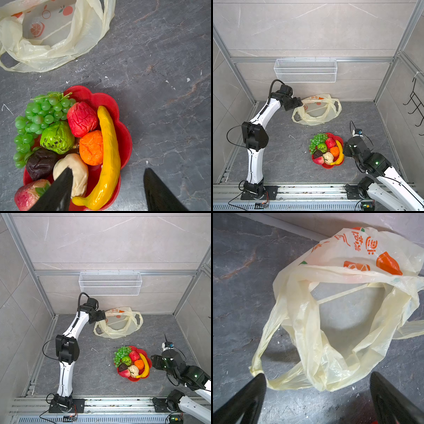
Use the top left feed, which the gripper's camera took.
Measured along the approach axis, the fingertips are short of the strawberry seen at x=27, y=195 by 5 centimeters.
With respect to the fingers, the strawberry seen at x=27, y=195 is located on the left.
